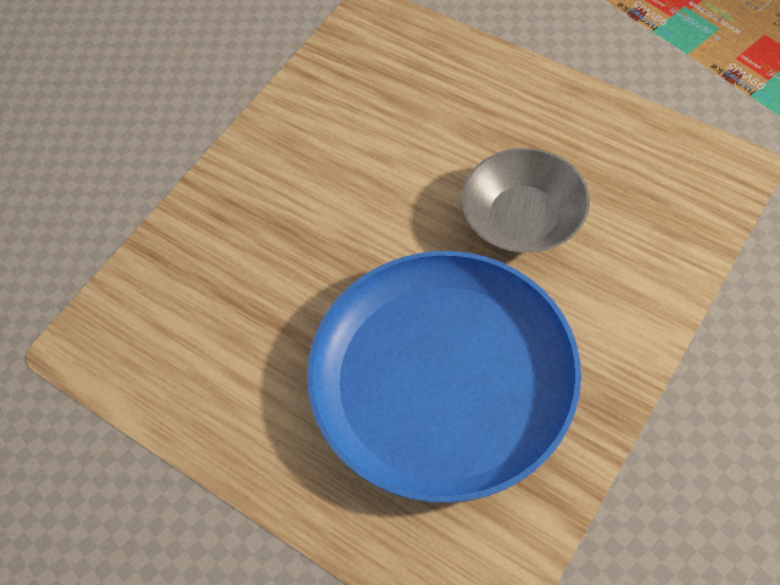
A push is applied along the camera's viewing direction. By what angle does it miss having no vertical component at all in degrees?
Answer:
61
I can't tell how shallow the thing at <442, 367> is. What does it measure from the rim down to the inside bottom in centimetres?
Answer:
1.6
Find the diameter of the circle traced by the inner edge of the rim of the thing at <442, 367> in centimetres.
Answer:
15.8
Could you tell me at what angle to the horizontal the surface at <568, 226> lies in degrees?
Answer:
45
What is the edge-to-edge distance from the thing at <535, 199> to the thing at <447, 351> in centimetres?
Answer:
0.9
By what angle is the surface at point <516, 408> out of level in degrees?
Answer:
0
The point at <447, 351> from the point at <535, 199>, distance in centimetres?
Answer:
12.9
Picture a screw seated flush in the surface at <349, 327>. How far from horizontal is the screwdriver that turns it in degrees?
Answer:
59
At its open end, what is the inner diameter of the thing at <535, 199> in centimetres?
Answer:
8.0
